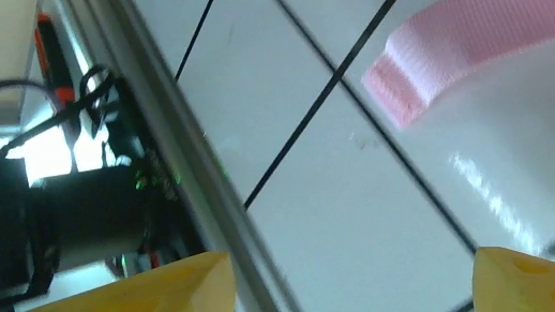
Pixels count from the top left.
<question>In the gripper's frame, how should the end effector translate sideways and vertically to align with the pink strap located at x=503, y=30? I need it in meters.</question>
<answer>right by 0.048 m / up by 0.038 m</answer>
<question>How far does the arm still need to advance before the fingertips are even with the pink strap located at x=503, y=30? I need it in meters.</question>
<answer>about 0.060 m</answer>
